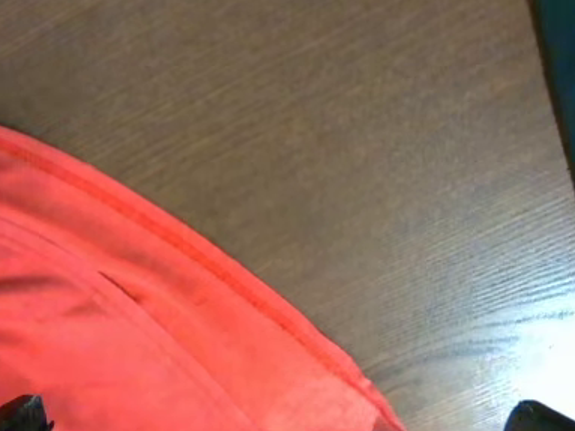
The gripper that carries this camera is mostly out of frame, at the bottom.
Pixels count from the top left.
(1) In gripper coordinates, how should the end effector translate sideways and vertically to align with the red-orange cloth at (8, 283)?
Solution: left by 6.3 inches / down by 2.7 inches
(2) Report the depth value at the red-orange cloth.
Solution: 11.4 inches
